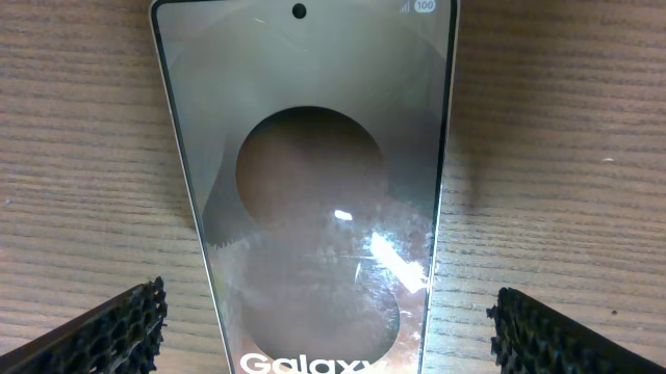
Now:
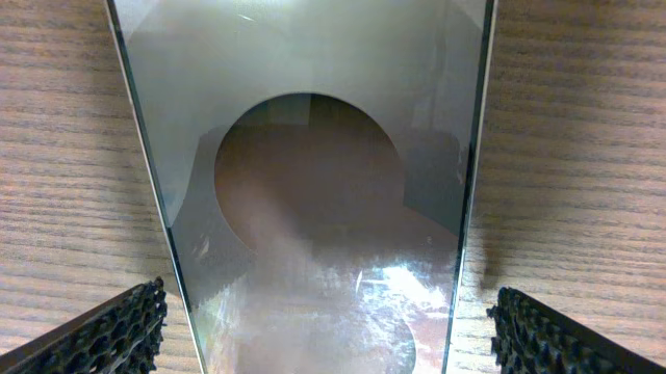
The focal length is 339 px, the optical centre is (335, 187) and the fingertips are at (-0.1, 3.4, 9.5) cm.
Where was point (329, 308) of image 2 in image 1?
[328, 280]
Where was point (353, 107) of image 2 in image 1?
[346, 117]
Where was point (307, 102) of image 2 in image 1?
[310, 113]
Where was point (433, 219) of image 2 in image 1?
[411, 206]
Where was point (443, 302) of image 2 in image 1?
[421, 275]
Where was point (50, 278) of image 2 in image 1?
[95, 257]
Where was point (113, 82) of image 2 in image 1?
[156, 96]
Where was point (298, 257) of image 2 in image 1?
[302, 237]
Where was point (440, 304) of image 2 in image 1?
[419, 276]
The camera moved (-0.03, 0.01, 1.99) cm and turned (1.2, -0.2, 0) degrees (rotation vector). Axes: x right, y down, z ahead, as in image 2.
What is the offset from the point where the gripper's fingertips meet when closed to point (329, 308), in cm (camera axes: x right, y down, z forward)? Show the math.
Same point in image 1: (328, 280)
Lens distortion: small
With the camera's turn undone = (328, 280) rotated by (-1.2, 0.2, 0) degrees = (329, 288)
Parallax in y = 288 − 308 = -20 px
Pixels from centre = 288 − 187 = 101 px
Depth = (focal length × move down − pixels from centre × move ahead) / parallax = (339 × 0.01 − 101 × 1.99) / (-20) = (3.39 − 200.99) / (-20) = -197.6 / (-20) = 9.9 cm
Right of the camera = (x − centre x) × depth / focal length = (329 − 335) × 9.9 / 339 = -0.2 cm
Down from the camera = (y − centre y) × depth / focal length = (308 − 187) × 9.9 / 339 = 3.5 cm
Offset = (right, down, depth) − fingertips = (-0.2, 3.5, 9.9) − (-0.1, 3.4, 9.5) = (-0.1, 0.1, 0.4) cm
Would closing now pinch that exact spot? yes
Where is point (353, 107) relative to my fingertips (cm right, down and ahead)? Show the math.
Same point in image 1: (346, 117)
Lens distortion: small
With the camera's turn undone = (346, 117) rotated by (-1.2, 0.2, 0) degrees = (347, 124)
Parallax in y = 124 − 107 = 17 px
Pixels from centre = 124 − 187 = -63 px
Depth = (focal length × move down − pixels from centre × move ahead) / parallax = (339 × 0.01 − (-63) × 1.99) / 17 = (3.39 − (-125.37)) / 17 = 128.76 / 17 = 7.6 cm
Right of the camera = (x − centre x) × depth / focal length = (353 − 335) × 7.6 / 339 = 0.4 cm
Down from the camera = (y − centre y) × depth / focal length = (107 − 187) × 7.6 / 339 = -1.8 cm
Offset = (right, down, depth) − fingertips = (0.4, -1.8, 7.6) − (-0.1, 3.4, 9.5) = (0.5, -5.2, -1.9) cm
Would closing now pinch that exact spot? no
